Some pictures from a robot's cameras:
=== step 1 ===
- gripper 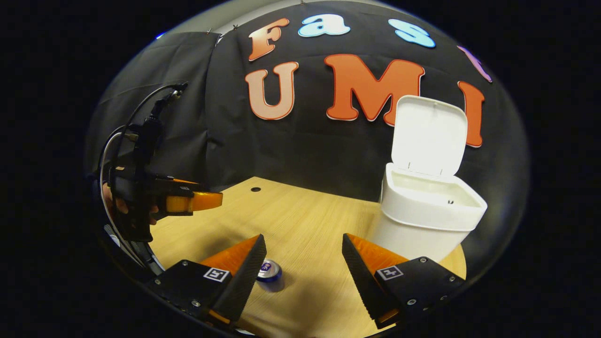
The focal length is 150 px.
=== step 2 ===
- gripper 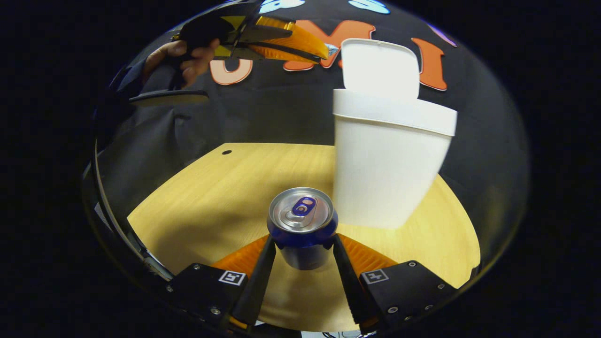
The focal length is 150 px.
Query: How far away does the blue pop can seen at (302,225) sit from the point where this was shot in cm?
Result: 10.5
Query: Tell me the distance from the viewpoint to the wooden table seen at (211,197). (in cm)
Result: 37.3
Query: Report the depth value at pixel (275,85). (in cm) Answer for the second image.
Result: 46.9
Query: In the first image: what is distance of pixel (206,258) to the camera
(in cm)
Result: 28.2
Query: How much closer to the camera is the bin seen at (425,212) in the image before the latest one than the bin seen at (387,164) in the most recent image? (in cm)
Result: 5.5
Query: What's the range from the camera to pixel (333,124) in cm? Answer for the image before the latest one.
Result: 48.4
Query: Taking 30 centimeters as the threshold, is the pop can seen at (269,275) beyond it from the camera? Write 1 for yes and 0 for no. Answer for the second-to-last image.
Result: 0
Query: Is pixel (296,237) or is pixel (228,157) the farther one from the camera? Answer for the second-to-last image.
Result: pixel (228,157)
